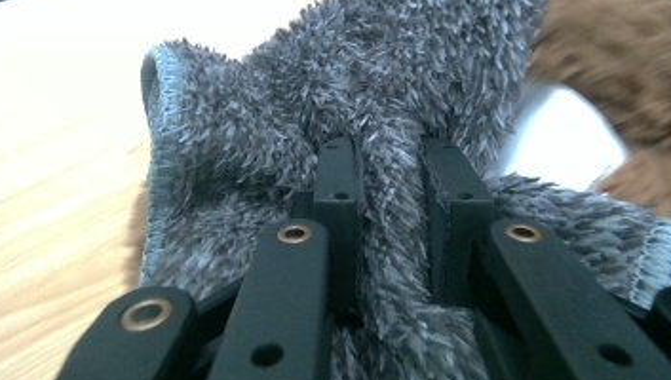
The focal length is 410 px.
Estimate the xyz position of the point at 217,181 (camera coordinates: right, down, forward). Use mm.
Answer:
(-31, -2, 110)

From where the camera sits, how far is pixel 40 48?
1.017 feet

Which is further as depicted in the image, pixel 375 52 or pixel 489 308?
pixel 375 52

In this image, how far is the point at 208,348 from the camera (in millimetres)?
68

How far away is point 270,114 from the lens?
0.120m

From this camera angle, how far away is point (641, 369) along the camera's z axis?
0.149ft

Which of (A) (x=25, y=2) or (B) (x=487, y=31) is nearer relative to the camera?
(B) (x=487, y=31)

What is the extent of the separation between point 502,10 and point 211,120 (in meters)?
0.083

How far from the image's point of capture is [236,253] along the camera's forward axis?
0.327ft

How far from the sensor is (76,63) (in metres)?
0.299

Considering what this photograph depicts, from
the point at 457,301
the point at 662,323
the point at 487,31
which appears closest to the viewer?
the point at 662,323

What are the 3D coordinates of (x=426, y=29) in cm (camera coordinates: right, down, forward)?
(2.6, -4.5, 11.3)

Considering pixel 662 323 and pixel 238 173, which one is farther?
pixel 238 173

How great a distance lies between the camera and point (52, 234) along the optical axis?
22.4cm

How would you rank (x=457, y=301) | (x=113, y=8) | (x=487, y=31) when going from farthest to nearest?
(x=113, y=8) → (x=487, y=31) → (x=457, y=301)

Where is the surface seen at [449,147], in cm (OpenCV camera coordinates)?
(2.9, -1.1, 10.1)

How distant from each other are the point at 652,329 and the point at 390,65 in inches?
3.34

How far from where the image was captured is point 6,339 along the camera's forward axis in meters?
0.196

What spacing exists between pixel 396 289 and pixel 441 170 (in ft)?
0.093

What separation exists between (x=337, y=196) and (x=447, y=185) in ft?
0.076

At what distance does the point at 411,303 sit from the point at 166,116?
3.00 inches

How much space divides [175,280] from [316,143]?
49 mm

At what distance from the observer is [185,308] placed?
62 millimetres
